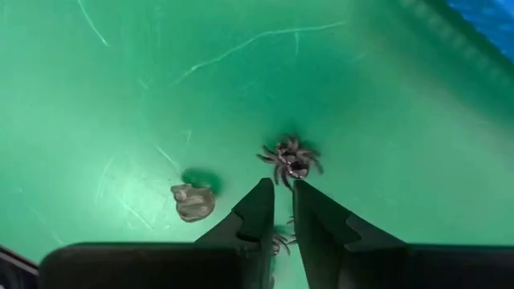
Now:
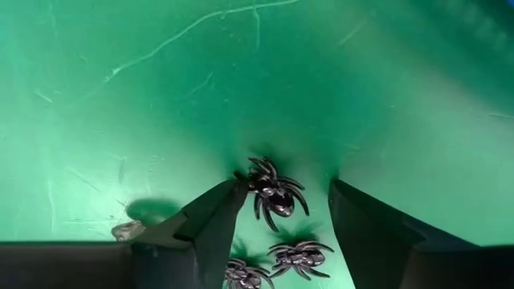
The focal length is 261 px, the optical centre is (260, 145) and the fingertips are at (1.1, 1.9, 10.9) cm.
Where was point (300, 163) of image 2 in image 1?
[319, 139]
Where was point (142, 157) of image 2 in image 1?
[200, 134]
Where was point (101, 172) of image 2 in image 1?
[170, 144]
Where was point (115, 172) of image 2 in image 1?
[180, 144]
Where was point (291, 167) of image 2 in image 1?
[311, 141]
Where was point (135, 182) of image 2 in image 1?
[192, 153]
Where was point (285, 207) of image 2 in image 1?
[302, 169]
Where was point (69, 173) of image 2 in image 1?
[147, 143]
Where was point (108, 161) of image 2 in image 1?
[176, 134]
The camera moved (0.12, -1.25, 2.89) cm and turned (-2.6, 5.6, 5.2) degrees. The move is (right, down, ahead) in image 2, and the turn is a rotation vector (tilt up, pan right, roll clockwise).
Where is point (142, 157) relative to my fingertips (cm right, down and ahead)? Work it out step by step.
Match in image 1: (200, 134)
Lens distortion: small
With the camera's turn undone = (200, 134) rotated by (2.6, -5.6, -5.2) degrees = (171, 128)
Parallax in x = 171 - 142 = 29 px
Pixels from centre = 171 - 260 = -89 px
Depth = (focal length * move right - pixels from centre * move ahead) / parallax = (261 * 0.12 - (-89) * 2.89) / 29 = (31.32 - (-257.21)) / 29 = 288.53 / 29 = 9.9 cm
Right of the camera = (x - centre x) * depth / focal length = (142 - 260) * 9.9 / 261 = -4.5 cm
Down from the camera = (y - centre y) * depth / focal length = (157 - 145) * 9.9 / 261 = 0.5 cm
Offset = (right, down, depth) - fingertips = (-4.5, 0.5, 9.9) - (1.1, 1.9, 10.9) = (-5.6, -1.4, -1.0) cm
Would the fingertips close on that exact spot? no
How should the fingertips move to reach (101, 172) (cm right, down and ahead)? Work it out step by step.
Match in image 1: (170, 144)
Lens distortion: small
With the camera's turn undone = (170, 144) rotated by (2.6, -5.6, -5.2) degrees = (140, 142)
Parallax in x = 140 - 101 = 39 px
Pixels from centre = 140 - 260 = -120 px
Depth = (focal length * move right - pixels from centre * move ahead) / parallax = (261 * 0.12 - (-120) * 2.89) / 39 = (31.32 - (-346.8)) / 39 = 378.12 / 39 = 9.7 cm
Right of the camera = (x - centre x) * depth / focal length = (101 - 260) * 9.7 / 261 = -5.9 cm
Down from the camera = (y - centre y) * depth / focal length = (172 - 145) * 9.7 / 261 = 1.0 cm
Offset = (right, down, depth) - fingertips = (-5.9, 1.0, 9.7) - (1.1, 1.9, 10.9) = (-7.0, -0.9, -1.2) cm
Would the fingertips close on that exact spot? no
